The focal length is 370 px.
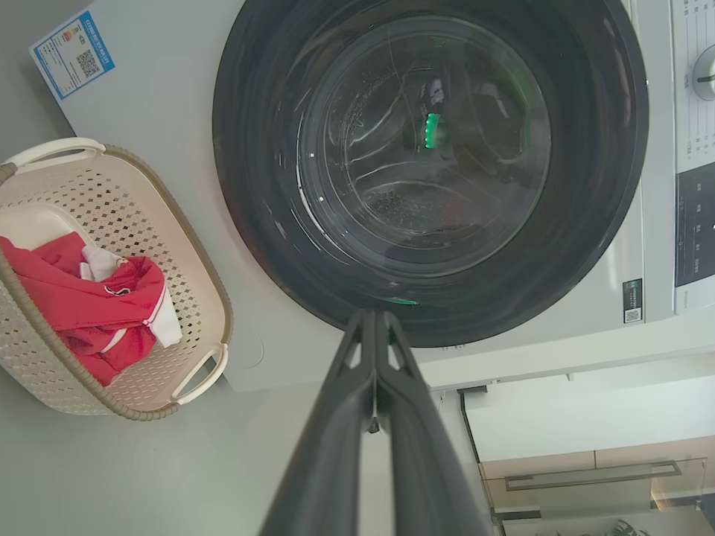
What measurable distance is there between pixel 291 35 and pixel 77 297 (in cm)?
34.7

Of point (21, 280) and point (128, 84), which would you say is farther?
point (128, 84)

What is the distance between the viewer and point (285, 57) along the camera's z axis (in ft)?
1.33

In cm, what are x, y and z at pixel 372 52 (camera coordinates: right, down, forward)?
(1.8, -24.2, 41.6)

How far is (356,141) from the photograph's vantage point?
46.9 centimetres

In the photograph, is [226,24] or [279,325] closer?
[226,24]

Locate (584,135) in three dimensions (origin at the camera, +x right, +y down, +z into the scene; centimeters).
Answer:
(23.3, -13.7, 36.0)

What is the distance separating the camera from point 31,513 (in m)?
0.37

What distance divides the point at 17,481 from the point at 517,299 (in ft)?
1.90

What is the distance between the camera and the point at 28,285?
0.34 metres

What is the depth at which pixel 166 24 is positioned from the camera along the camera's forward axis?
43.0 cm

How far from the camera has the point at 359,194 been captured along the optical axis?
0.49m

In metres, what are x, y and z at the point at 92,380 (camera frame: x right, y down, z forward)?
(-0.235, 0.101, 0.328)

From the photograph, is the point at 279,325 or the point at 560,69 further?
the point at 279,325

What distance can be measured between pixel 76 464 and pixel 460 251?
1.731 feet

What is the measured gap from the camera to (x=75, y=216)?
0.46 metres

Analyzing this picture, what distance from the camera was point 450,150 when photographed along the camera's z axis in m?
0.45

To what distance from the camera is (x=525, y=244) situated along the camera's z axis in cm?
42.1

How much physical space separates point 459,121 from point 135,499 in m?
0.64

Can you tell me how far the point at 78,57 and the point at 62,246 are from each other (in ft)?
0.77

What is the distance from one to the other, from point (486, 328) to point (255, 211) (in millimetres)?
329
